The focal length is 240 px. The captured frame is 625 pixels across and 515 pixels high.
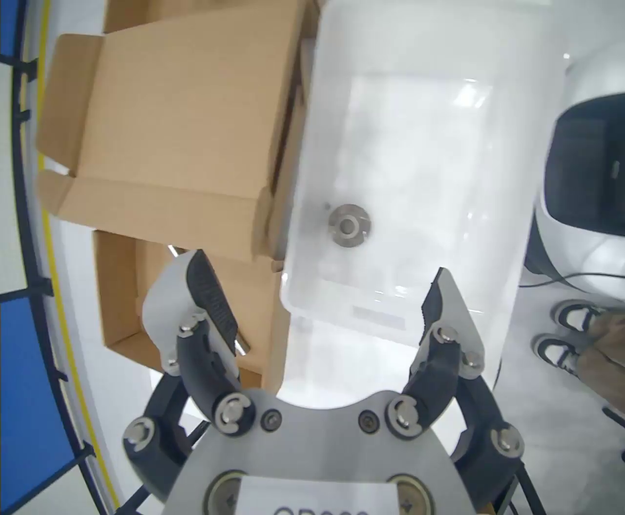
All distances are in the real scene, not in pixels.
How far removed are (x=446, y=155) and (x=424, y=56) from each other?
0.373 ft

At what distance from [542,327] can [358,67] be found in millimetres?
1114

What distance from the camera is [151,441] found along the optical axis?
64 millimetres

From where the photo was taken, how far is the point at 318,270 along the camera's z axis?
12.90 inches

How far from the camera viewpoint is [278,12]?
0.21 meters

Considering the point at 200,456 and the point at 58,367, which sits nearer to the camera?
the point at 200,456

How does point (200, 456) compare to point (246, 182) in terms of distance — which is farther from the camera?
point (246, 182)

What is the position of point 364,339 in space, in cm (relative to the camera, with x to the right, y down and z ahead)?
(8.1, 11.6, 33.8)

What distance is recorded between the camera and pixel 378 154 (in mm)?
284

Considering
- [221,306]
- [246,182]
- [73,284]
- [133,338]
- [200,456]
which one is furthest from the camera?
[73,284]

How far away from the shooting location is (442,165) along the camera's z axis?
0.27 meters

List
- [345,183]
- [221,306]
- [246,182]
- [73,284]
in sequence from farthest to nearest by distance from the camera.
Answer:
[73,284] → [345,183] → [246,182] → [221,306]

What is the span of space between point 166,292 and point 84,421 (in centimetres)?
264.2

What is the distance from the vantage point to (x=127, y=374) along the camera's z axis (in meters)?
1.47

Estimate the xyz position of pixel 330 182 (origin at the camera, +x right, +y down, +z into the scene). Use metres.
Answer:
(0.028, -0.100, 0.302)

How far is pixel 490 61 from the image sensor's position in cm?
23.0

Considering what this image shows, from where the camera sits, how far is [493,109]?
241 mm

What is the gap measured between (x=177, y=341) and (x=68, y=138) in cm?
39.5

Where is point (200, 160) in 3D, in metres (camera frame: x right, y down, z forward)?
(-0.112, -0.103, 0.238)

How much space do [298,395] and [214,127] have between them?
409 millimetres

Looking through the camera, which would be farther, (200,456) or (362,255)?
(362,255)

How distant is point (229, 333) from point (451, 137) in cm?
30.7

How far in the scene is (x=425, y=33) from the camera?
23.6cm
